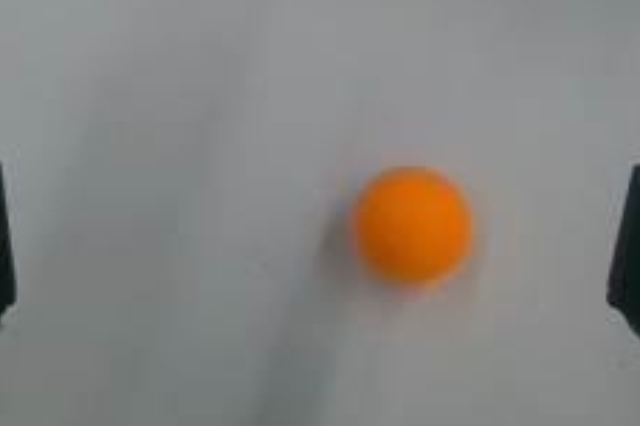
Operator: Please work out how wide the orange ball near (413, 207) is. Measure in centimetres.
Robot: 3.8 cm
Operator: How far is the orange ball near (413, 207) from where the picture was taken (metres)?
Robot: 0.200 m
